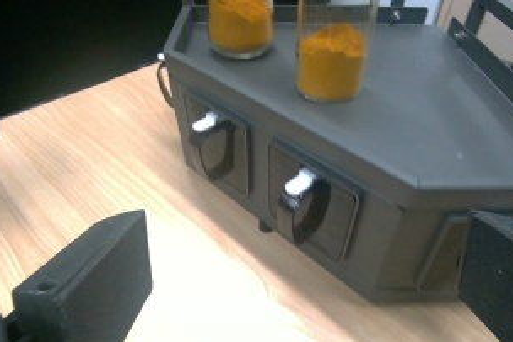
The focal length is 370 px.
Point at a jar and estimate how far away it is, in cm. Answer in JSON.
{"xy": [240, 26], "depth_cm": 33.1}
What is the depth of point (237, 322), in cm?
30.2
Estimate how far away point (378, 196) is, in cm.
23.2
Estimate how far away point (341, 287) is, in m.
0.327
